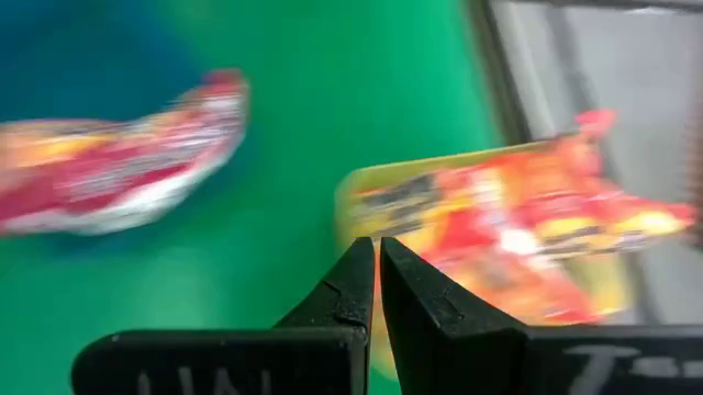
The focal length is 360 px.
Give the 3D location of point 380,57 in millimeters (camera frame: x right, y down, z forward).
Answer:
(29, -127, 332)

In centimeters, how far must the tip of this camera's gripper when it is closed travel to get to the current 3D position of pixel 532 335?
7.3

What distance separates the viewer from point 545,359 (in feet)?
0.119

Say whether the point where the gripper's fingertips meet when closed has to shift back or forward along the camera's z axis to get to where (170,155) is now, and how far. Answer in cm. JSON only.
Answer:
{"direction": "forward", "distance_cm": 7.5}

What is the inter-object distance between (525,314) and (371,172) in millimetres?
120

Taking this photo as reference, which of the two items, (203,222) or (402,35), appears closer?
(203,222)

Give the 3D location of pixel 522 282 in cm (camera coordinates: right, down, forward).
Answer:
(9.4, 4.8, 19.4)

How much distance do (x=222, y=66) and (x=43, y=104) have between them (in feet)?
0.424

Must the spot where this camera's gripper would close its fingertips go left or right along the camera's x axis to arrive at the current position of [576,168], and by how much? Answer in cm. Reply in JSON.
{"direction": "right", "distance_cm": 13.7}

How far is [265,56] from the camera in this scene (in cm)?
30.6

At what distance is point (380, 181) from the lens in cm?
22.6

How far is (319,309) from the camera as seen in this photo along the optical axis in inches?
2.52

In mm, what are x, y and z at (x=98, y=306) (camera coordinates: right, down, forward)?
(-164, 74, 233)

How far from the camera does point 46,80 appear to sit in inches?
10.26

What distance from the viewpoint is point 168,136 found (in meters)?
0.187

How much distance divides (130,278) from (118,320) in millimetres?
28

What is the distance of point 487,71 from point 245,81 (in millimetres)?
233

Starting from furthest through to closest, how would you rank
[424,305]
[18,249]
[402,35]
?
[402,35] → [18,249] → [424,305]

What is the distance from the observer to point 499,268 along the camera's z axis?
19.4 cm

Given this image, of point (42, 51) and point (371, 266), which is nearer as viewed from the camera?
point (371, 266)

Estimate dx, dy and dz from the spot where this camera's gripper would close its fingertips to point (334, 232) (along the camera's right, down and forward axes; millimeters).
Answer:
(-22, 11, 172)

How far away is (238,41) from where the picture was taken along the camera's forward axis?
304 mm

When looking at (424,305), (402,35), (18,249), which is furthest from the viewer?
(402,35)

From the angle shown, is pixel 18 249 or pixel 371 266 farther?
pixel 18 249

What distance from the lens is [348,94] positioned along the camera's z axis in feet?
1.032

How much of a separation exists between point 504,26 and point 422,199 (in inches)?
10.20
